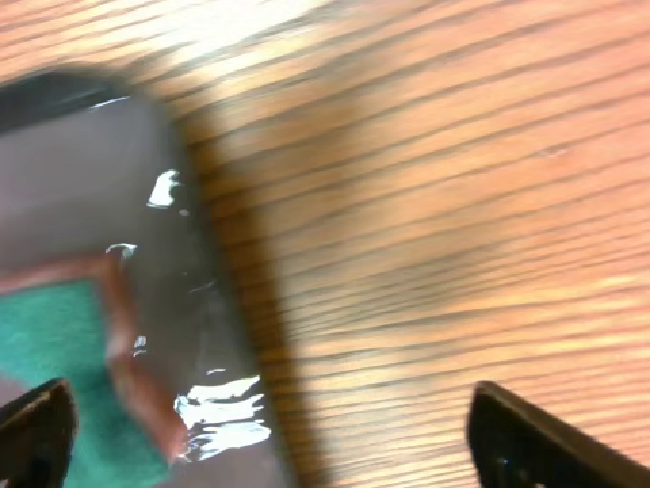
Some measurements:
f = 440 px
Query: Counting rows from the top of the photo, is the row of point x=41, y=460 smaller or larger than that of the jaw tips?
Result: larger
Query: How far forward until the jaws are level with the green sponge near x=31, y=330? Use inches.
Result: 1.9 inches
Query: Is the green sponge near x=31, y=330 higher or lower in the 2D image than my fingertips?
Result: higher
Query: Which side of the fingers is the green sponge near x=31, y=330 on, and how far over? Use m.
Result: left by 0.080 meters
